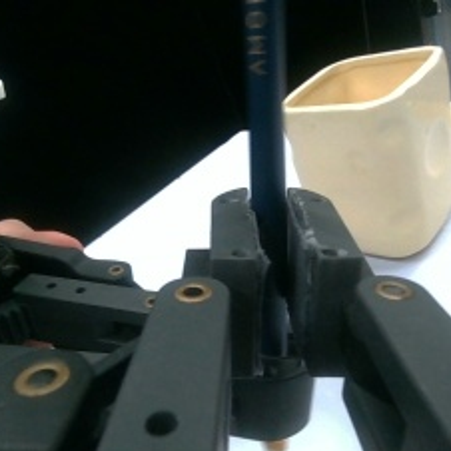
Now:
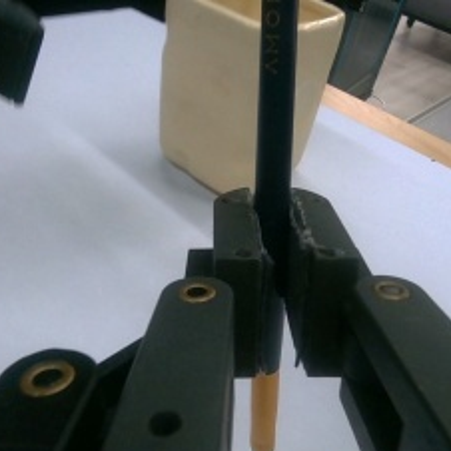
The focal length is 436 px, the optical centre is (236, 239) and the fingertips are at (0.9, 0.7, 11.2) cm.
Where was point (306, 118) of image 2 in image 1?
[448, 154]
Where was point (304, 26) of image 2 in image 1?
[408, 83]
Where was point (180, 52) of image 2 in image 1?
[308, 155]
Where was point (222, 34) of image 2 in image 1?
[338, 127]
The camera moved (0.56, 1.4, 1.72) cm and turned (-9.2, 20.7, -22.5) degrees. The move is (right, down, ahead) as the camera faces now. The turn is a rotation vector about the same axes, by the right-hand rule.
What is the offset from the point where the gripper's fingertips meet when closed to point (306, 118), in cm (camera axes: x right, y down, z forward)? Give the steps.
Match in image 1: (448, 154)
Lens distortion: small
With the camera's turn undone = (448, 154) rotated by (9.2, -20.7, 22.5) degrees = (310, 146)
Shift in y = 146 − 118 = 28 px
Pixels from centre = 146 − 239 = -93 px
Depth = (focal length × move down − pixels from centre × move ahead) / shift = (436 × 1.4 − (-93) × 1.72) / 28 = (610.4 − (-159.96)) / 28 = 770.36 / 28 = 27.5 cm
Right of the camera = (x − centre x) × depth / focal length = (306 − 236) × 27.5 / 436 = 4.4 cm
Down from the camera = (y − centre y) × depth / focal length = (118 − 239) × 27.5 / 436 = -7.6 cm
From the fingertips = (right, down, depth) − fingertips = (4.4, -7.6, 27.5) − (0.9, 0.7, 11.2) = (3.5, -8.3, 16.3) cm
Is that point where the fingertips would close? no
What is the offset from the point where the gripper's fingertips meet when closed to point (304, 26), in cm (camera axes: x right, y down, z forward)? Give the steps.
Match in image 1: (408, 83)
Lens distortion: small
With the camera's turn undone = (408, 83) rotated by (9.2, -20.7, 22.5) degrees = (308, 66)
Shift in y = 66 − 26 = 40 px
Pixels from centre = 66 − 239 = -173 px
Depth = (focal length × move down − pixels from centre × move ahead) / shift = (436 × 1.4 − (-173) × 1.72) / 40 = (610.4 − (-297.56)) / 40 = 907.96 / 40 = 22.7 cm
Right of the camera = (x − centre x) × depth / focal length = (304 − 236) × 22.7 / 436 = 3.5 cm
Down from the camera = (y − centre y) × depth / focal length = (26 − 239) × 22.7 / 436 = -11.1 cm
From the fingertips = (right, down, depth) − fingertips = (3.5, -11.1, 22.7) − (0.9, 0.7, 11.2) = (2.6, -11.8, 11.5) cm
Is that point where the fingertips would close? no
